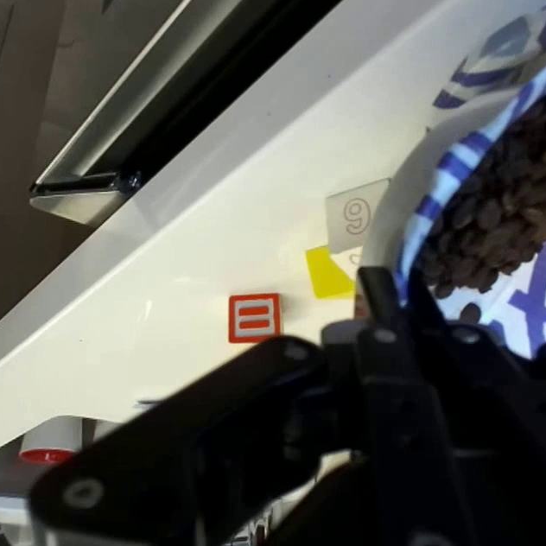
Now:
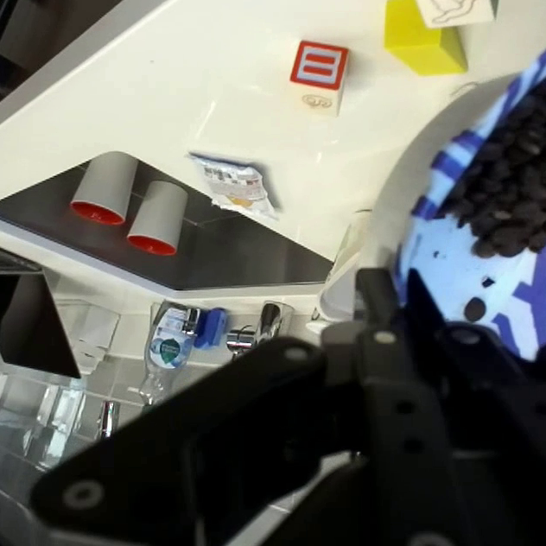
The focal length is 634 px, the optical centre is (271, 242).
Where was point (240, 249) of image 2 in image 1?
hidden
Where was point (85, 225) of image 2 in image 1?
[40, 468]
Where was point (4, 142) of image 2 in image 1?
out of view
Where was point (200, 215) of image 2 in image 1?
hidden
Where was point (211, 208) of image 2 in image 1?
hidden
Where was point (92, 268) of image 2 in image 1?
hidden
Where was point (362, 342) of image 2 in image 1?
on the gripper
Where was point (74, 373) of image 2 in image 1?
out of view
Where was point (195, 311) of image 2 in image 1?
hidden
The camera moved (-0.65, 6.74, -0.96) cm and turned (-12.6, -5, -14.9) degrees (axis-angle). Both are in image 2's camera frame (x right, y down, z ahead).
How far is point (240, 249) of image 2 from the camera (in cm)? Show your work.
Same point in image 1: hidden, so can't triangulate
Depth ≈ 115.9 cm
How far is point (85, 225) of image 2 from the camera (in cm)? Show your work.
Same point in image 1: (40, 468)
Lens distortion: small
Corrected for the turn = (40, 468) rotated by (12.6, 5, 14.9) degrees = (79, 263)
Disparity in y = 263 - 225 = 38 px
Pixels from centre = 263 - 242 = 21 px
Depth = (focal length * move down - pixels from centre * move ahead) / disparity = (634 * 6.74 - 21 * (-0.96)) / 38 = (4273.16 - (-20.16)) / 38 = 4293.32 / 38 = 113.0 cm
